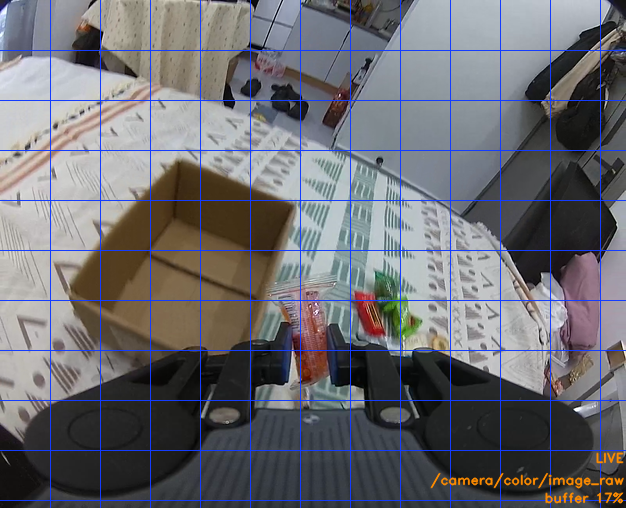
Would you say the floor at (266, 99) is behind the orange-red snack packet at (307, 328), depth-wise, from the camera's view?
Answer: yes
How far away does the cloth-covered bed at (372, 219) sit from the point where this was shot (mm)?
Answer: 539 mm
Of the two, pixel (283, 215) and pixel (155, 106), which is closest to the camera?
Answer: pixel (283, 215)
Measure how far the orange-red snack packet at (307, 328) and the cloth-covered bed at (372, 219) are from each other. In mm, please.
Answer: 425 mm
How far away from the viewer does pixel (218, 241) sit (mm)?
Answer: 356 mm
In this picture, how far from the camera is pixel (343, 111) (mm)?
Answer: 1726 mm
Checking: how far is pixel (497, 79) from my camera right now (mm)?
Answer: 1044 mm
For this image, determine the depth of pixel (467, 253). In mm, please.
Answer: 594 mm
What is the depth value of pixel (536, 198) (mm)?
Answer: 626 mm
